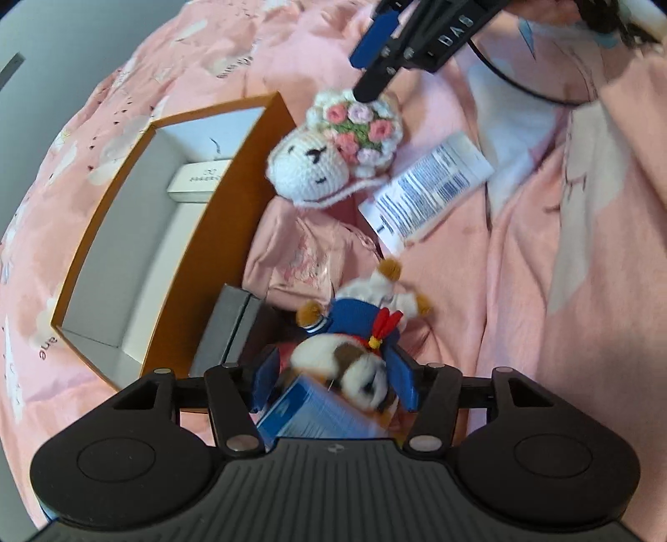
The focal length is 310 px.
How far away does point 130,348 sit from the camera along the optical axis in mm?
308

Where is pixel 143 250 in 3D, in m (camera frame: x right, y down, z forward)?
(-0.248, -0.034, 0.337)

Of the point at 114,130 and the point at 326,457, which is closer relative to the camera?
the point at 326,457

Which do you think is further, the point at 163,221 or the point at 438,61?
the point at 163,221

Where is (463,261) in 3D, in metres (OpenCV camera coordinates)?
(0.082, -0.011, 0.195)

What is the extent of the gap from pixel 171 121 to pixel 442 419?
37.0 centimetres

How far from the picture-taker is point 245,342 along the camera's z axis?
0.186 m

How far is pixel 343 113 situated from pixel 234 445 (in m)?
0.218

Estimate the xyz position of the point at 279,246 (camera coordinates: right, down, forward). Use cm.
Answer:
(-4.6, -2.4, 23.5)

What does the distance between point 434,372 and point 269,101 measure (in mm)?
244

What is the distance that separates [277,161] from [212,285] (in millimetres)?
107

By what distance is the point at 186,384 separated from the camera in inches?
3.36

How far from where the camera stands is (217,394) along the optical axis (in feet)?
0.260

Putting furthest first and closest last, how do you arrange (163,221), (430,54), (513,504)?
(163,221), (430,54), (513,504)

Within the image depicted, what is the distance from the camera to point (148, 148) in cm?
30.1

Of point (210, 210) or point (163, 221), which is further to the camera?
point (163, 221)

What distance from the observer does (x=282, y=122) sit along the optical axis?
0.250 m

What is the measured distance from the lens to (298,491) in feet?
0.152

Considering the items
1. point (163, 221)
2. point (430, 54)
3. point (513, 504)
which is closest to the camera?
point (513, 504)

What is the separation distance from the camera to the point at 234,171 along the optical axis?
8.82 inches

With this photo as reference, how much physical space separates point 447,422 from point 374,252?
0.586 ft

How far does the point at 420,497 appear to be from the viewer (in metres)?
0.044

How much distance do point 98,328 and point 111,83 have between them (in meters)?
0.867
